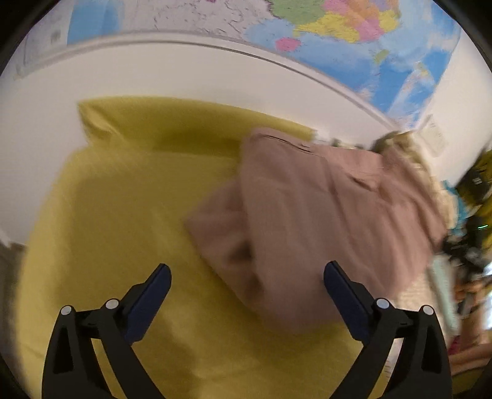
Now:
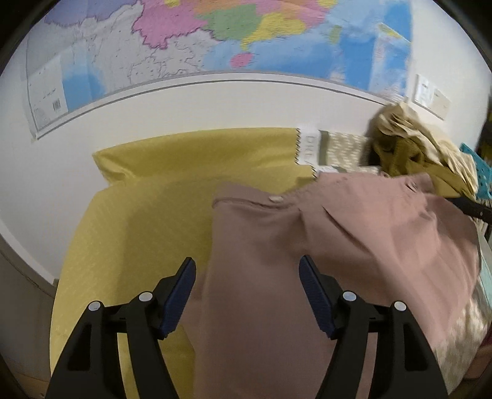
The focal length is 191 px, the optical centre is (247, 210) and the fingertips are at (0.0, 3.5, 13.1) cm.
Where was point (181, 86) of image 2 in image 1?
[213, 47]
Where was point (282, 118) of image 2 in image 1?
[302, 115]
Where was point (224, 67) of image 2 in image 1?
[268, 44]
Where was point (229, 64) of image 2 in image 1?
[275, 44]
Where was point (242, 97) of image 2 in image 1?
[273, 80]
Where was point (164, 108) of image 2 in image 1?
[185, 65]
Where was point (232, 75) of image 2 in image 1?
[272, 55]
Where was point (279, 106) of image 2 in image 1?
[305, 102]
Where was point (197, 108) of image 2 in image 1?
[221, 76]
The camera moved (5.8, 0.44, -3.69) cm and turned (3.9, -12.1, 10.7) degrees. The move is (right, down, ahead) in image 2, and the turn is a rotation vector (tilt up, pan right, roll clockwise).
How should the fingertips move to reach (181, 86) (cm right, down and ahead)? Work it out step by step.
Match in image 1: (213, 47)
Lens distortion: large, but it mostly cancels out here
Corrected for the turn = (213, 47) rotated by (-3.9, 12.1, -10.7) degrees = (228, 77)
Parallax in x = 228 - 181 = 47 px
Pixels from centre = 228 - 247 = -19 px
Depth = (focal length * move right - pixels from centre * move ahead) / parallax = (191 * 5.8 - (-19) * (-3.69)) / 47 = (1107.8 - 70.11) / 47 = 1037.69 / 47 = 22.1 cm
Right of the camera: about -9.6 cm
Down from the camera: about -18.2 cm
From the fingertips = (right, down, depth) - fingertips = (-9.6, -18.2, 22.1) - (0.0, 3.5, 13.1) = (-9.6, -21.7, 9.0) cm
If I closed now, would that point be between the fingertips? no
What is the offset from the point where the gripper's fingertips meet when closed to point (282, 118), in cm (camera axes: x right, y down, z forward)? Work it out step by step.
Match in image 1: (302, 115)
Lens distortion: large, but it mostly cancels out here
Corrected for the turn = (302, 115) rotated by (-3.9, 12.1, -10.7) degrees = (327, 112)
Parallax in x = 327 - 282 = 45 px
Pixels from centre = 327 - 247 = 80 px
Depth = (focal length * move right - pixels from centre * move ahead) / parallax = (191 * 5.8 - 80 * (-3.69)) / 45 = (1107.8 - (-295.2)) / 45 = 1403 / 45 = 31.2 cm
Right of the camera: about 6.2 cm
Down from the camera: about -16.7 cm
From the fingertips = (right, down, depth) - fingertips = (6.2, -16.7, 31.2) - (0.0, 3.5, 13.1) = (6.2, -20.2, 18.1) cm
If I closed now, would that point be between the fingertips? no
